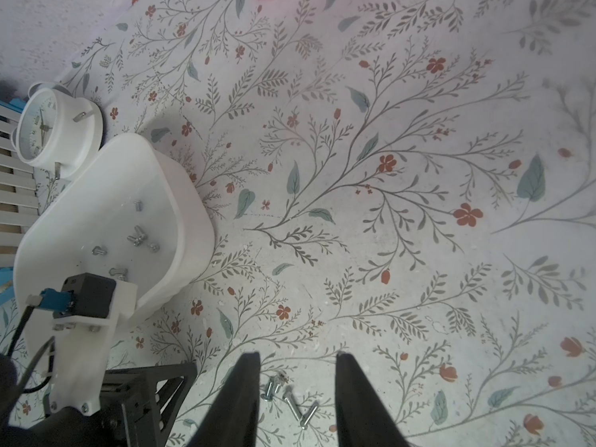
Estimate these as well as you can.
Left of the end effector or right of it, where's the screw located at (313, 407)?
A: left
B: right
B
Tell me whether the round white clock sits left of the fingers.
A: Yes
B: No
A
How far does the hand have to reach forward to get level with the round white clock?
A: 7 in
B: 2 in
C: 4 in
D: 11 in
D
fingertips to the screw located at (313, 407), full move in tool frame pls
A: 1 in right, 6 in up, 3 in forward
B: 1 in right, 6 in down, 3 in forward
B
